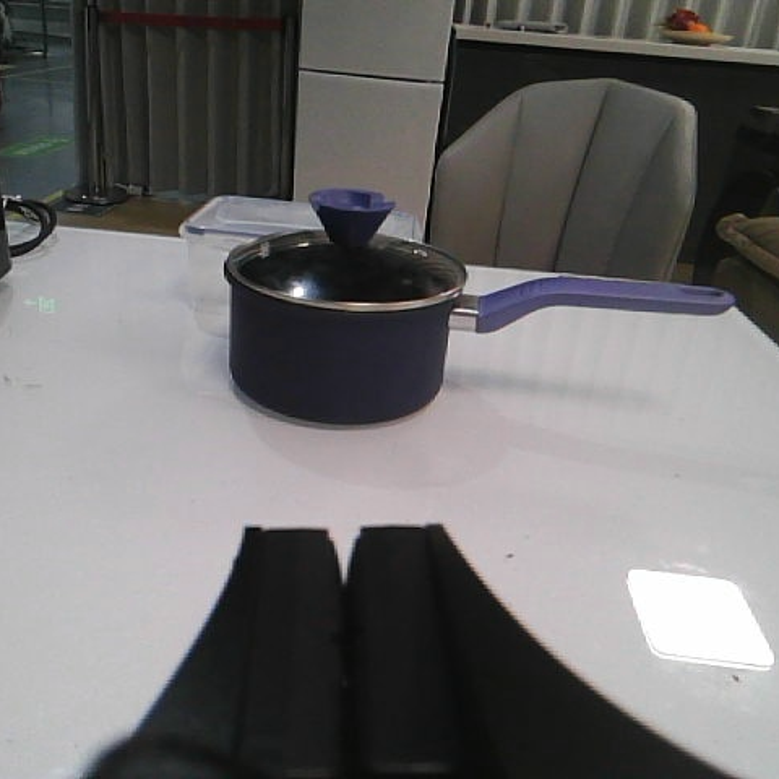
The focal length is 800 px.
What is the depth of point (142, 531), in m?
0.426
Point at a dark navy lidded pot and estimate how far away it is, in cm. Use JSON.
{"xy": [343, 333], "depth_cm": 50.8}
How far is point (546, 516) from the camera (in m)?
0.468
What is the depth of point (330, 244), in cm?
58.8
